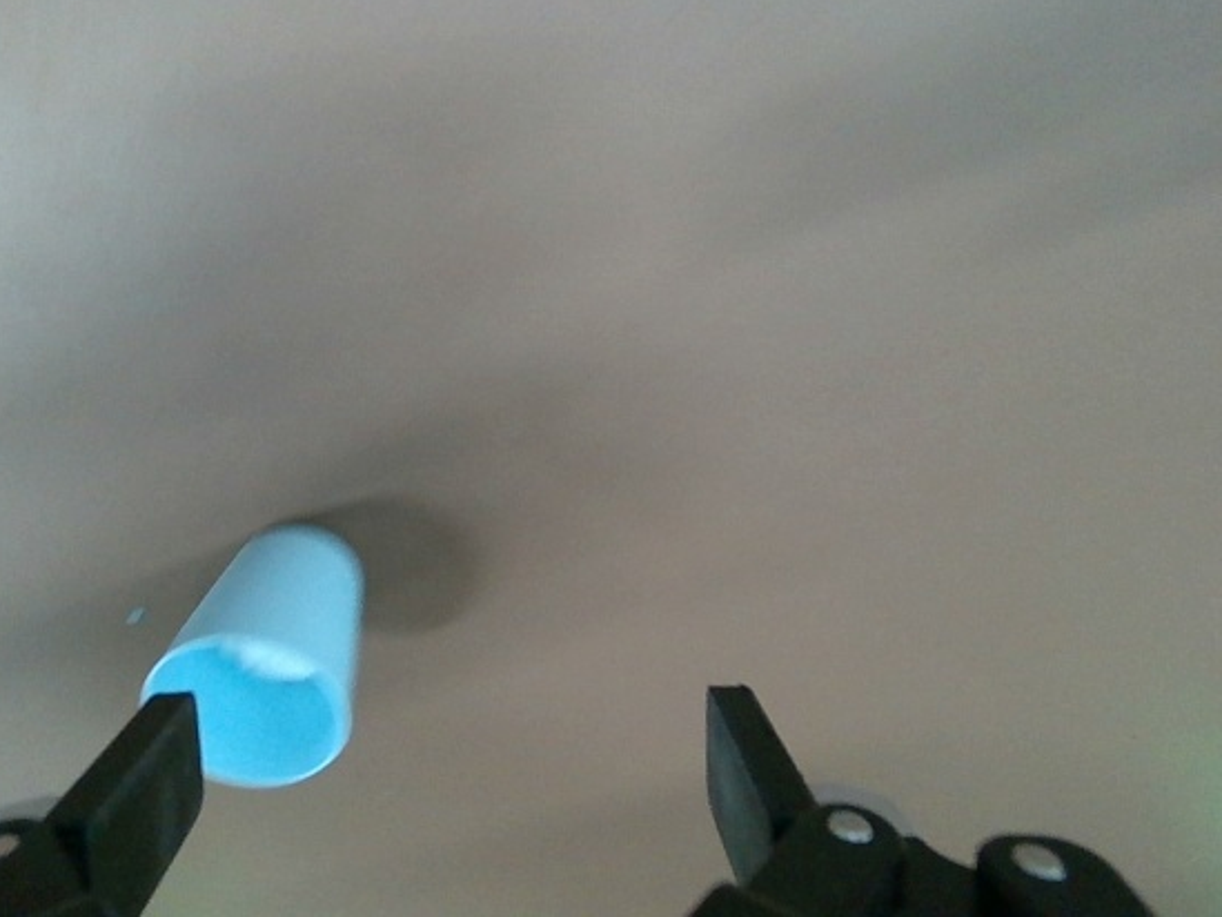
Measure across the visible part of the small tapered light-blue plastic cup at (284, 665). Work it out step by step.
Physical size ≈ 7.0 cm
Edges: (201, 605), (351, 713)
Apparent size = sqrt((351 - 201)^2 + (713 - 605)^2) = 185 px
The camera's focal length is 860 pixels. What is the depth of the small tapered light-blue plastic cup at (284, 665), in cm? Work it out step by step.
Distance from the camera = focal length * physical size / apparent size = 860 * 7.0 / 185 = 32.5 cm
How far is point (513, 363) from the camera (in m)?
0.349
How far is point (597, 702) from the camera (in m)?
0.431
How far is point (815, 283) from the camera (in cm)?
32.7
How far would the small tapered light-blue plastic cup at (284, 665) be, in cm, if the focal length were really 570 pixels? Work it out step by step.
Distance from the camera = focal length * physical size / apparent size = 570 * 7.0 / 185 = 21.6 cm
